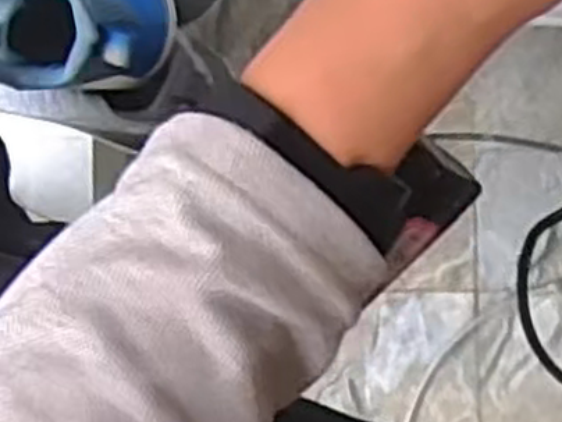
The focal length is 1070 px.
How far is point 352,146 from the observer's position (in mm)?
278

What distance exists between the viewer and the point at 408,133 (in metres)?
0.284

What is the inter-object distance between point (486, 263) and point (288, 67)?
66.9cm

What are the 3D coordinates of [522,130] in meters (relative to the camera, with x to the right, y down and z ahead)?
(0.204, -0.069, 0.922)

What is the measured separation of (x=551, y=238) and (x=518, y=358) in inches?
4.11

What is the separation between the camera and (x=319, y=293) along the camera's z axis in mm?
281

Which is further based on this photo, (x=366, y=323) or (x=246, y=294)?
(x=366, y=323)

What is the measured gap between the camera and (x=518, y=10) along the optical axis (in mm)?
287

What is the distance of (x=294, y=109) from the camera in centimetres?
27.6

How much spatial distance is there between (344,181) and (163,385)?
0.069 meters

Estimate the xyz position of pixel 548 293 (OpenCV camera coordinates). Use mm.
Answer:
(222, 68, 916)

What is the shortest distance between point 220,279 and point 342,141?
4.8cm

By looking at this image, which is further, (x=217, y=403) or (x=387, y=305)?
(x=387, y=305)

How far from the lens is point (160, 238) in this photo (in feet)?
0.893

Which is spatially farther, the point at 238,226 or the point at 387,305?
the point at 387,305

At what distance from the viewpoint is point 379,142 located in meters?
0.282

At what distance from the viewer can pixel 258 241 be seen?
0.269m

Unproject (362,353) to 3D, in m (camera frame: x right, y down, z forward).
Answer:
(0.070, 0.122, 0.942)

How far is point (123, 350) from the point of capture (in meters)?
0.265

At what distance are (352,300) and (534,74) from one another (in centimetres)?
68.0

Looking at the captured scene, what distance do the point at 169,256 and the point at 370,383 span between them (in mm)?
687
